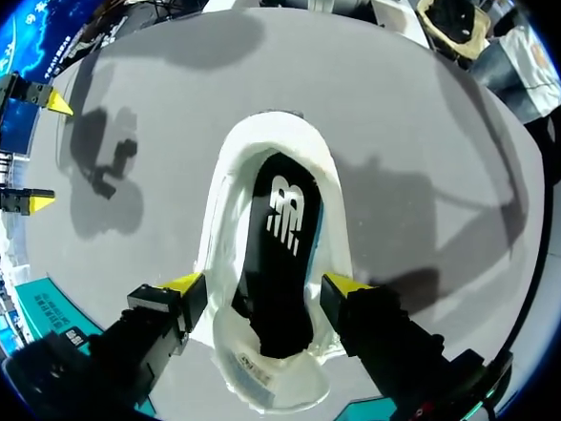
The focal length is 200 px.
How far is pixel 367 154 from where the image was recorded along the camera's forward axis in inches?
7.87

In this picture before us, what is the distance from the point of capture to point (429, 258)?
0.657 feet

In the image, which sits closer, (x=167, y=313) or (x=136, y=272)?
(x=167, y=313)

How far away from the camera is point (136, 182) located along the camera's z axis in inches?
8.38

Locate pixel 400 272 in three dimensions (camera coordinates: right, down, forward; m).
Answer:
(0.143, 0.075, 0.203)

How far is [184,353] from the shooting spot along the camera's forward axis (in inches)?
8.61

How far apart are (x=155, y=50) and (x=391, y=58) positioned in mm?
370

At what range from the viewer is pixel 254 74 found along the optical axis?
0.661 feet

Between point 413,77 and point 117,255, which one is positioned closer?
point 413,77

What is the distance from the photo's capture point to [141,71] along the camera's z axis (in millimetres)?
206

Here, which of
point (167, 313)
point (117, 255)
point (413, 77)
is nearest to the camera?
point (167, 313)

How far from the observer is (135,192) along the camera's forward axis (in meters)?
0.213

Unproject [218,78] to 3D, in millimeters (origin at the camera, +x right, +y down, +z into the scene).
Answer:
(-75, -163, 203)

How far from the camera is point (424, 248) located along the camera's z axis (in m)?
0.200

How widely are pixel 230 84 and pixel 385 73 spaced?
0.663 ft

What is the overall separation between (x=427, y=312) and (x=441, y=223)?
0.418 feet

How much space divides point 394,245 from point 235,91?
257mm

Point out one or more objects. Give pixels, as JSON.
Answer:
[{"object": "white shoe", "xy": [224, 214]}]
